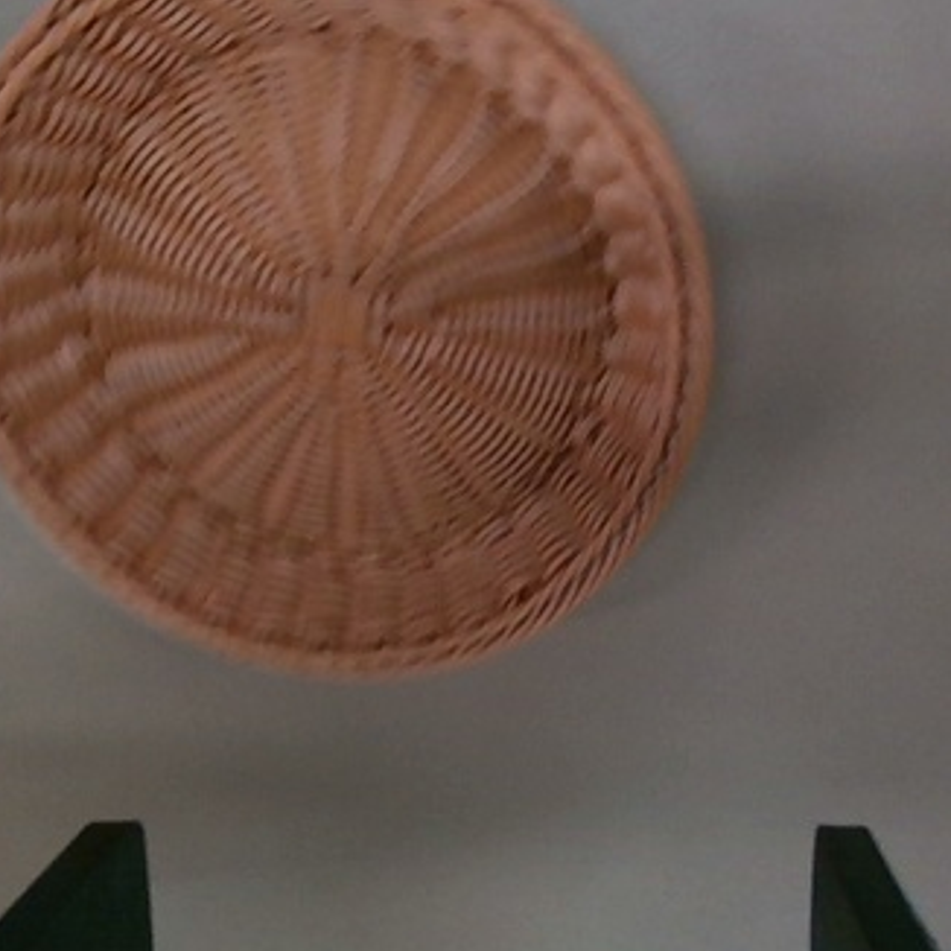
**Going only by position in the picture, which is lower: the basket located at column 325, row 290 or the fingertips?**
the fingertips

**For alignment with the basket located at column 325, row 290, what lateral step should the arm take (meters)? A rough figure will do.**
left by 0.09

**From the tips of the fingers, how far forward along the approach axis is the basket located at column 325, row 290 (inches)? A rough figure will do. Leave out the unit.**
13

